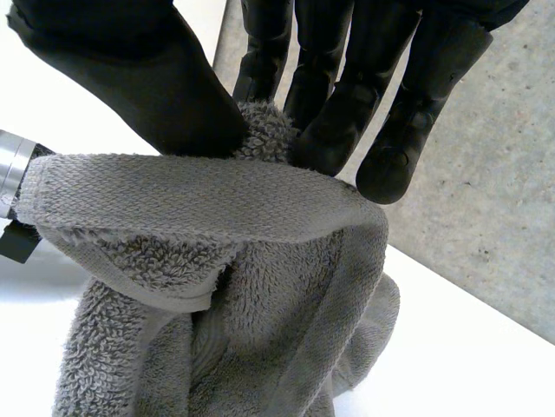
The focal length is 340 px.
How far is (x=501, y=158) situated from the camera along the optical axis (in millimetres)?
535

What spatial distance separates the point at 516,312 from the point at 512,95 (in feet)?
1.123

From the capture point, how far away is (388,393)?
368mm

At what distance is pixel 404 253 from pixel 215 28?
725 millimetres

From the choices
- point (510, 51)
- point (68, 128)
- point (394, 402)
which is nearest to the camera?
point (394, 402)

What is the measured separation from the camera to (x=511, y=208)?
0.535m

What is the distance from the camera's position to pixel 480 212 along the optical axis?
22.20 inches

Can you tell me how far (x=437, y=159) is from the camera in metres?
0.598

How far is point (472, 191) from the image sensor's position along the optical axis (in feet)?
1.864

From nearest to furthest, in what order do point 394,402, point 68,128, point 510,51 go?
point 394,402, point 510,51, point 68,128

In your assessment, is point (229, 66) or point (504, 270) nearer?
point (504, 270)

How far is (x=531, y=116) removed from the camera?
1.655 ft

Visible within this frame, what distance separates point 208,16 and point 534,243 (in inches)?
33.59

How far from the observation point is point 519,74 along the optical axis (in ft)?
1.666

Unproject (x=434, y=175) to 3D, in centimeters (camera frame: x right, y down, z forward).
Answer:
(28.5, -5.3, 60.5)

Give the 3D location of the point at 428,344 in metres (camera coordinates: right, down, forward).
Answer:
(0.203, 0.182, 0.446)

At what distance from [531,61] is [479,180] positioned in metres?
0.185

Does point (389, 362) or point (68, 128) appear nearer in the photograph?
point (389, 362)

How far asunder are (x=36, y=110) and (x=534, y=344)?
1006mm

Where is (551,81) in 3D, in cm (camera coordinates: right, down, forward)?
(39.6, -17.8, 48.5)

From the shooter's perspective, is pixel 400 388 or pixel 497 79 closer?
pixel 400 388

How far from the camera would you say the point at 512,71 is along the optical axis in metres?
0.513
